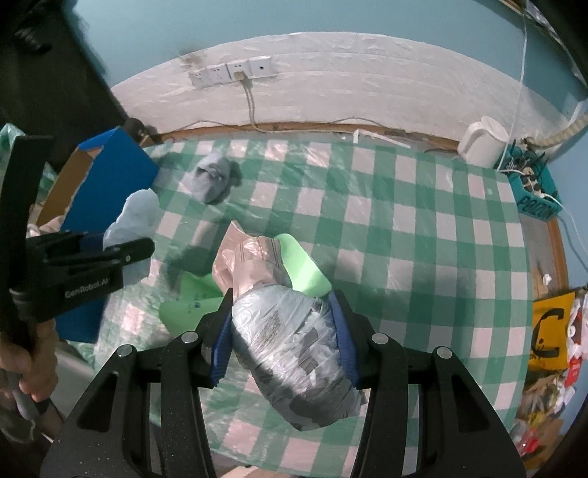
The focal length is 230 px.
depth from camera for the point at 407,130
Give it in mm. 723 millimeters
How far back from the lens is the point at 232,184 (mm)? 300 millimeters
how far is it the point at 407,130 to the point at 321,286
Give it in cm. 81.3 centimeters
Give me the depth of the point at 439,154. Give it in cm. 70.0 centimeters
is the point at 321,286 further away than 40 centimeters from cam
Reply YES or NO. NO
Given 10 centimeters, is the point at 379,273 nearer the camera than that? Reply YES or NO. NO
